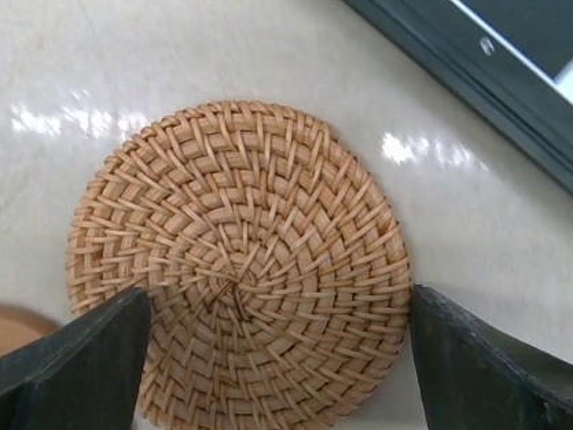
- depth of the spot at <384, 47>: 0.15 m
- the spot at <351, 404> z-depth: 0.15 m
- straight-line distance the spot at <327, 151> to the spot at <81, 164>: 0.07 m
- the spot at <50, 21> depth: 0.15 m
